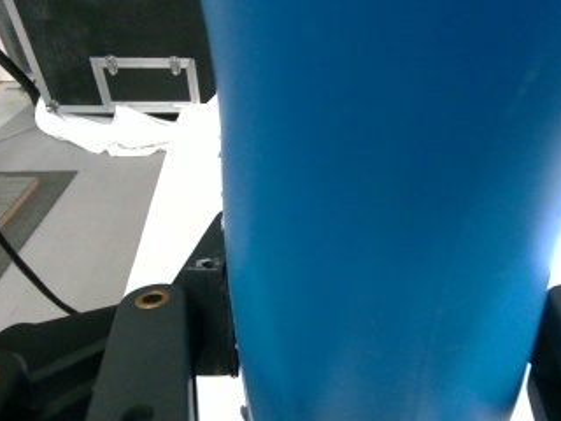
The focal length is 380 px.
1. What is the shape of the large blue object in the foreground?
Roughly cylindrical
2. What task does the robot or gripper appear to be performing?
The gripper appears to be grasping or holding an object positioned between its jaws.
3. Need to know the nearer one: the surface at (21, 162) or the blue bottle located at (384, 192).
the blue bottle located at (384, 192)
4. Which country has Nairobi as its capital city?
Nairobi is the capital city of Kenya.
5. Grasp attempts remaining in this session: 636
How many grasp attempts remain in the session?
There are 636 grasp attempts remaining in the session.
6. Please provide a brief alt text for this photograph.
Close view of a smooth blue object between dark gripper jaws
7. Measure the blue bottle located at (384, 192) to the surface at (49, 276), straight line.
1.356m
